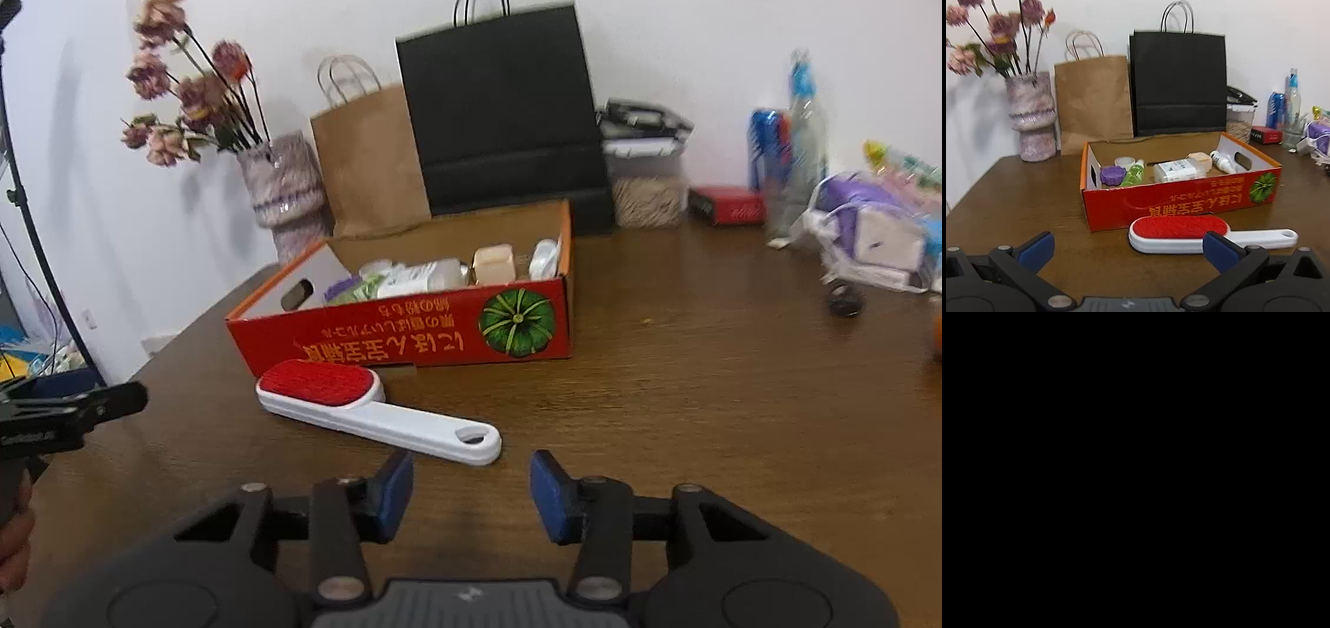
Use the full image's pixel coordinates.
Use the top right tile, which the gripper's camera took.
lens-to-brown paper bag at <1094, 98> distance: 61.4cm
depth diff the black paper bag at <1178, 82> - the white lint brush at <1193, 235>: 31.7cm
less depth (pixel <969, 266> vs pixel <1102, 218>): pixel <969, 266>
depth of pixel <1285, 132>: 65.8cm
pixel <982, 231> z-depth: 31.6cm
